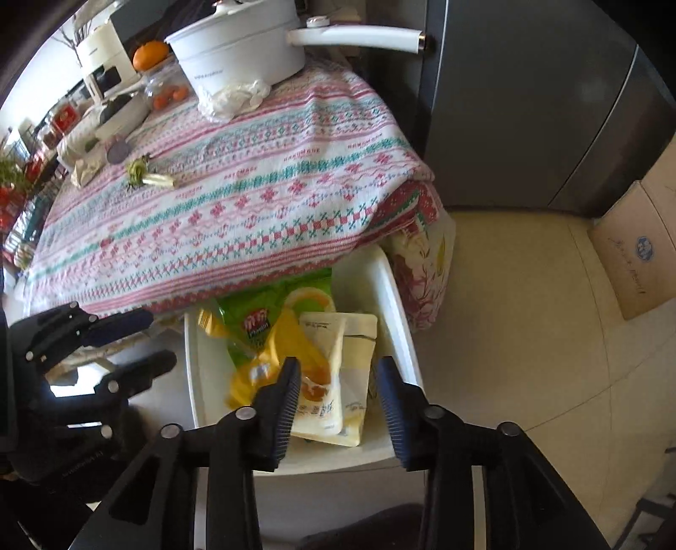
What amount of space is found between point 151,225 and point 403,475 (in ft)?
1.844

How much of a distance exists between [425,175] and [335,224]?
0.320 ft

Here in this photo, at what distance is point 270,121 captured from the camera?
0.916 ft

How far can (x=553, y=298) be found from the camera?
0.477 meters

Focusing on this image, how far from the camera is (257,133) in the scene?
273 millimetres

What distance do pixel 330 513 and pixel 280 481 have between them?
11.9 centimetres

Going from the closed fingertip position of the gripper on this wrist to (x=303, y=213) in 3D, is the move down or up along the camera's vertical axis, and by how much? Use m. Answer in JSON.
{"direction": "up", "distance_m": 0.105}

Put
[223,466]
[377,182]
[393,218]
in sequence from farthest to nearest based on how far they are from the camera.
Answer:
[393,218], [377,182], [223,466]

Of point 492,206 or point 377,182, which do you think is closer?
point 377,182

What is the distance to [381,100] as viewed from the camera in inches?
10.78

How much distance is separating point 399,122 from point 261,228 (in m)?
0.449

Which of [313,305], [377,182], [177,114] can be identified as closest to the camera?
[377,182]

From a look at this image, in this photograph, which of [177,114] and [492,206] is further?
[492,206]

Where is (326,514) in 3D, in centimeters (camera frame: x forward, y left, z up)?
(37.5, 2.5, -42.0)

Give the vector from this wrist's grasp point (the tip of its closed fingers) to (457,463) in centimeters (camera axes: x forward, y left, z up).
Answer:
(-7.4, -3.1, -0.9)

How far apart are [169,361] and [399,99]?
58.8 cm

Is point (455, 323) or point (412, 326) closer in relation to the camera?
point (412, 326)

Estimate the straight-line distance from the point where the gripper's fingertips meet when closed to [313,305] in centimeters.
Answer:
15.8

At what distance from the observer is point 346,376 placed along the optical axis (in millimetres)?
235

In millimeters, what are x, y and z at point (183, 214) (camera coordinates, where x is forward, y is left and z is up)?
(237, 171, 90)

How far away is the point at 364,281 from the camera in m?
0.298

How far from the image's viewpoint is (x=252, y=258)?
8.10 inches

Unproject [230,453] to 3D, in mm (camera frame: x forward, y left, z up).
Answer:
(58, 30, -43)

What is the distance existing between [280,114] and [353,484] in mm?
619

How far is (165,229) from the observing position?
0.234m

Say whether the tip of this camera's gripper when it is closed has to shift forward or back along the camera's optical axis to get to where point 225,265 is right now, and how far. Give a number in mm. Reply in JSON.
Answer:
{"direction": "forward", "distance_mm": 77}

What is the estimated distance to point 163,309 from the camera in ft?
0.710
